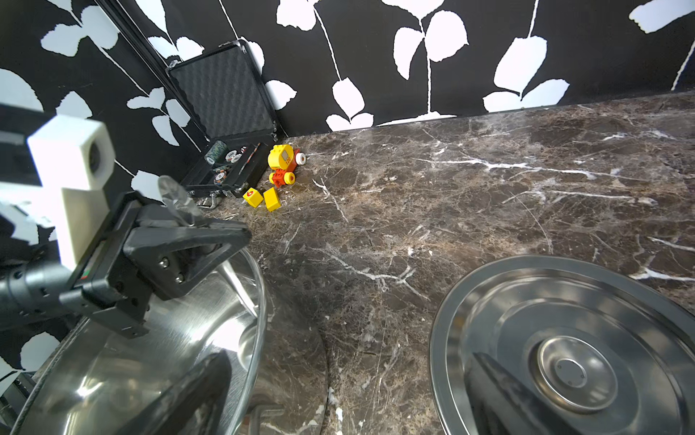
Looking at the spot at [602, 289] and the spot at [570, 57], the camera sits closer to the spot at [602, 289].
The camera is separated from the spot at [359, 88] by 55 cm.
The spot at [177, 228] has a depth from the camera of 17 cm.
